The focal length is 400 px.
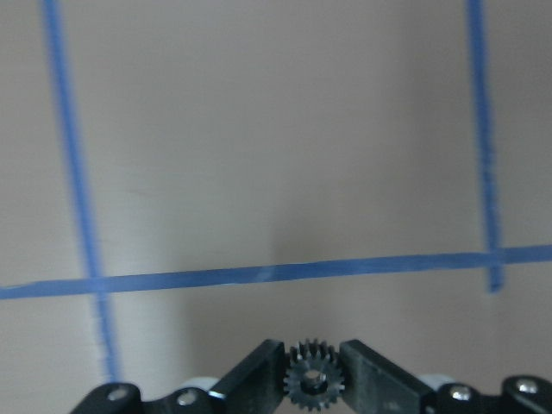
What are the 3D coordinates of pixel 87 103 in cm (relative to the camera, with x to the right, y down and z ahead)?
(-11.4, -6.3, 24.0)

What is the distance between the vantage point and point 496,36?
0.23 meters

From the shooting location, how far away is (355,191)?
0.24 metres

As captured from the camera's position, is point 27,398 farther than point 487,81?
Yes

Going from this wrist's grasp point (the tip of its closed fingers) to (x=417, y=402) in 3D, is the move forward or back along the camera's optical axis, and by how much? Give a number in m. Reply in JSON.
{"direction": "back", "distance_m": 0.058}

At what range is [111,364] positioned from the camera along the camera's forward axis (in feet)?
0.83

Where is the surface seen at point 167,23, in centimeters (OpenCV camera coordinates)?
(-6.5, -10.9, 23.5)

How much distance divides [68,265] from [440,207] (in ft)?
0.76

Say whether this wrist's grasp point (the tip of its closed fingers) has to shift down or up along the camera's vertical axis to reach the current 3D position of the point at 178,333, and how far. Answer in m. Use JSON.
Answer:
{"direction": "down", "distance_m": 0.021}

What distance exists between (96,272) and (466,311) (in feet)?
0.75

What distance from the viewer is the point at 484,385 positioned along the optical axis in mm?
250

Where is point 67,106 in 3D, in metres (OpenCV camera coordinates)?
(-0.126, -0.061, 0.240)

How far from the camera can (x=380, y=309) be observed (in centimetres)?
24.7

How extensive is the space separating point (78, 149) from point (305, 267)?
0.16 metres

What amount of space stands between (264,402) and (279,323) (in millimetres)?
136

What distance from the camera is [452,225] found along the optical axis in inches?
9.52

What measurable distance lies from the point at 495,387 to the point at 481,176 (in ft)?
0.44

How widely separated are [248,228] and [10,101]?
163 mm

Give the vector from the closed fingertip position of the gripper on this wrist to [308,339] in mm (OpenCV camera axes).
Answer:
(-1, -8, -9)

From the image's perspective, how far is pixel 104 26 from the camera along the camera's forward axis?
236mm

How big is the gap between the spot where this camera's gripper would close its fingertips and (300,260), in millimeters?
89

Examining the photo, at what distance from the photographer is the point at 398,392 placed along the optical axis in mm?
109

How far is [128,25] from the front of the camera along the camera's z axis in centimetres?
23.5
